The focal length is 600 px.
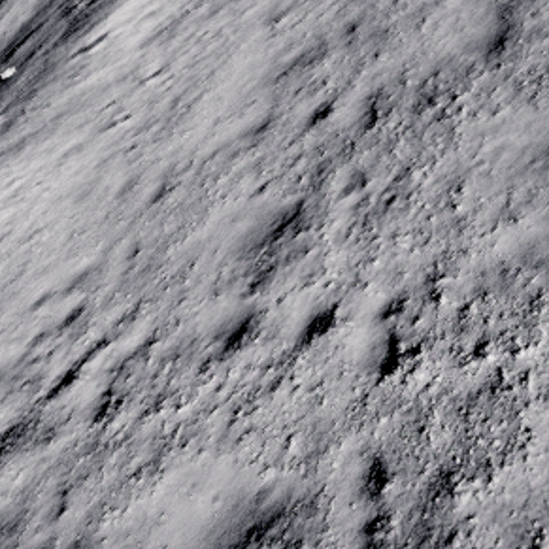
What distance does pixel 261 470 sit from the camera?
695 cm

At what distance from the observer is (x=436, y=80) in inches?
362

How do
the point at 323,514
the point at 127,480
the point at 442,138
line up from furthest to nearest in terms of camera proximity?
the point at 442,138, the point at 127,480, the point at 323,514

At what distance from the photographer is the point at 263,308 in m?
8.28

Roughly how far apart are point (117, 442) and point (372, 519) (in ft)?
11.8

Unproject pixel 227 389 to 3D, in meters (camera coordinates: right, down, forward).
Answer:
(-0.61, 1.39, 7.80)

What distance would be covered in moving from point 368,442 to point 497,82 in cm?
540

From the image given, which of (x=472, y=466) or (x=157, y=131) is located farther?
(x=157, y=131)

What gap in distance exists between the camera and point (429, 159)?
835 centimetres

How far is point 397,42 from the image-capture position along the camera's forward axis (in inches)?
403

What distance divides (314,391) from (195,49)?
32.0 feet

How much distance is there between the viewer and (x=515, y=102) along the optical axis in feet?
26.8

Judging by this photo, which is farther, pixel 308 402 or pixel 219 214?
pixel 219 214

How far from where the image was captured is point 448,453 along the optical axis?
6139 millimetres

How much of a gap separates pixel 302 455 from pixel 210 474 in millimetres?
1148

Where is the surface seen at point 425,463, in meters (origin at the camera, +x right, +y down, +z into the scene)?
(1.44, 1.77, 6.19)

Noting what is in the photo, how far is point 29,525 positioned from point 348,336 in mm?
4683

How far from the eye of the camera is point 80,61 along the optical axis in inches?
656

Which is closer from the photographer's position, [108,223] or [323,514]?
[323,514]

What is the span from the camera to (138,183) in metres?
11.6

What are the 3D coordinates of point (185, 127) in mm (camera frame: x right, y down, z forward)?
(-1836, -3057, 12022)

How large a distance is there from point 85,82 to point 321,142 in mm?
8947

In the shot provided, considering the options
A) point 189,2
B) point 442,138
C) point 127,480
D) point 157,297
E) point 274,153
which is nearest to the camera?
point 127,480
